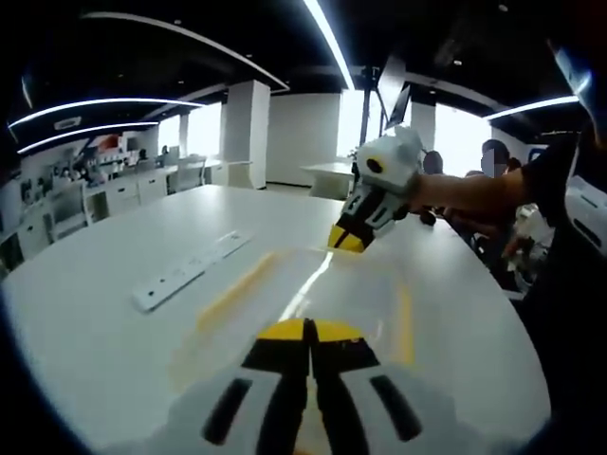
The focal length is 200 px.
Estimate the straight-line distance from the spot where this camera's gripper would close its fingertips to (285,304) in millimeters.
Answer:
137

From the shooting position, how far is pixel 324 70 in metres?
3.390

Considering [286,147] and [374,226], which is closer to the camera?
[374,226]

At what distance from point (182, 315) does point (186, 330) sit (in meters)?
0.028

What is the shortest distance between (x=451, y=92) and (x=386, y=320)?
533.8cm

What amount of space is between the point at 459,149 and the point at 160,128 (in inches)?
392.28

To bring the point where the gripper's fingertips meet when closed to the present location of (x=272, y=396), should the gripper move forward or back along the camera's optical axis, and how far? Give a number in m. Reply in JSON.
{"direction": "back", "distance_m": 0.076}

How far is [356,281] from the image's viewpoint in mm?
307

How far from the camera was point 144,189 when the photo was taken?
1623 mm

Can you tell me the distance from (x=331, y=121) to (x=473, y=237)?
4.626 metres

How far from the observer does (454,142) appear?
3715 millimetres

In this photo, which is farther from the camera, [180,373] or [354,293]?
[354,293]

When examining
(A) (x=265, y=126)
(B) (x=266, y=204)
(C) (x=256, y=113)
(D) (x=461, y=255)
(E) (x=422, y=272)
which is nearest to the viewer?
(E) (x=422, y=272)

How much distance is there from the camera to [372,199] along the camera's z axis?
0.265 meters

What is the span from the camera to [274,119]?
4.959m

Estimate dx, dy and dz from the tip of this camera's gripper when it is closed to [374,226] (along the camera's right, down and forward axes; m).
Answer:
(0.086, -0.051, 0.115)

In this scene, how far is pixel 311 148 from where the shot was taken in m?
4.959

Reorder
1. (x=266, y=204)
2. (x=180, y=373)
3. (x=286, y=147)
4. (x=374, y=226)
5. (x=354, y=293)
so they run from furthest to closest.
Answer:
(x=286, y=147), (x=266, y=204), (x=354, y=293), (x=374, y=226), (x=180, y=373)

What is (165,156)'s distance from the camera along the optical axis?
3.609 metres

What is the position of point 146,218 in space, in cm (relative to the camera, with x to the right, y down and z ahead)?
(-51.8, -2.6, 49.2)

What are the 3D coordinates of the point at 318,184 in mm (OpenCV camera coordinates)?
(142, -527, 2464)

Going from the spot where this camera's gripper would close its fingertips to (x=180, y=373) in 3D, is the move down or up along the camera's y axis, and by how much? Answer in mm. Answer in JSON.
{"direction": "down", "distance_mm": 94}

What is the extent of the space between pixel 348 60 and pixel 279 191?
3354mm

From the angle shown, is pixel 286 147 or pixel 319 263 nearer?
pixel 319 263

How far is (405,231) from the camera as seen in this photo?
53.5 centimetres

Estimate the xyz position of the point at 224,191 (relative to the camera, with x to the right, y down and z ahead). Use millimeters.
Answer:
(-382, -160, 862)

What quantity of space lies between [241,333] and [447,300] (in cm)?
30.7
